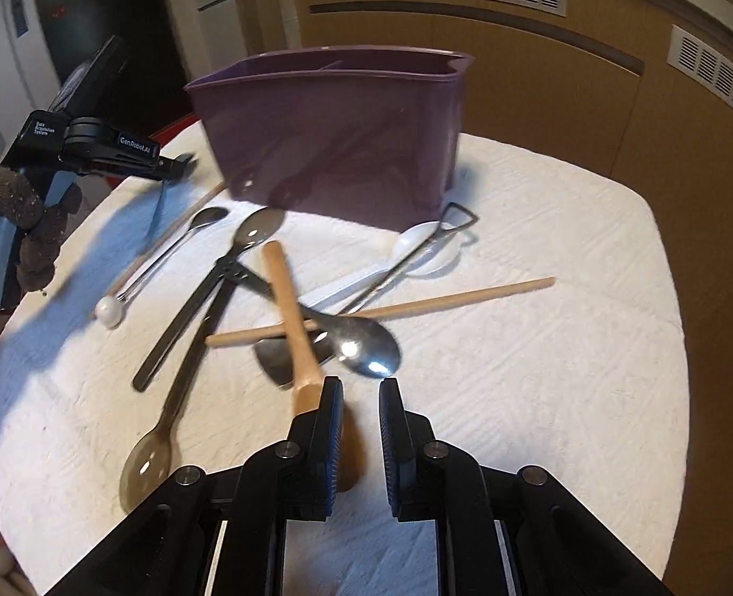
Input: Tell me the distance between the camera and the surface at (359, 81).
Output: 137 millimeters
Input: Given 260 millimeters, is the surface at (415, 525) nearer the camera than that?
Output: Yep
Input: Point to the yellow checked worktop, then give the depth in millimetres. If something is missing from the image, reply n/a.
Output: n/a
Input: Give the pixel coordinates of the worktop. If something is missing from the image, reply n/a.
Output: (542, 392)
